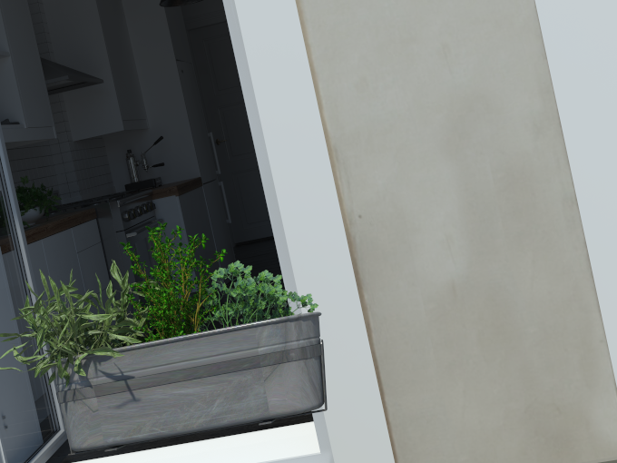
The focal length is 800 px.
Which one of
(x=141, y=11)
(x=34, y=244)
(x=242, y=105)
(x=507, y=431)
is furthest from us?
(x=242, y=105)

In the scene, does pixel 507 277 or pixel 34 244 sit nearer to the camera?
pixel 507 277

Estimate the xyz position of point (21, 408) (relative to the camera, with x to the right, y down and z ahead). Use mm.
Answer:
(-3002, 1833, 8496)

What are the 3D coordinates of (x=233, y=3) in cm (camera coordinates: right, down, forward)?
(-23, -71, 242)

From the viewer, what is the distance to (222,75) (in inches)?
329

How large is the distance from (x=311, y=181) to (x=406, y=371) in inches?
23.9

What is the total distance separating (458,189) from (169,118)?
4.24 metres

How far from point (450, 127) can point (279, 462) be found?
1199 millimetres

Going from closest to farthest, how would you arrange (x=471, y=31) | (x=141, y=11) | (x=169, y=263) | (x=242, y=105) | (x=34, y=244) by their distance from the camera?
1. (x=169, y=263)
2. (x=471, y=31)
3. (x=34, y=244)
4. (x=141, y=11)
5. (x=242, y=105)

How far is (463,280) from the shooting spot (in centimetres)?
229

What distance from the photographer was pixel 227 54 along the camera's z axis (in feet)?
27.3

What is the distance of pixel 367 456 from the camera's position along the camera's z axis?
8.13ft

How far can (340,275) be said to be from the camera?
94.7 inches

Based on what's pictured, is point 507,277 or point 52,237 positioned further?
point 52,237

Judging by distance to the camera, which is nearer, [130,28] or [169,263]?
[169,263]

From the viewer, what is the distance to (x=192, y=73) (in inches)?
256

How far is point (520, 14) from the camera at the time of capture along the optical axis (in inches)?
85.2

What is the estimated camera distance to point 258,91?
2344 millimetres

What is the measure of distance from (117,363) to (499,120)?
1.31m

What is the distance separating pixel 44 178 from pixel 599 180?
13.1 ft

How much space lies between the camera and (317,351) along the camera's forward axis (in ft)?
4.51

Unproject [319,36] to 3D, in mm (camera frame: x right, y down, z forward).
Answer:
(33, -549, 2216)

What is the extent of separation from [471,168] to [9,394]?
7757 mm
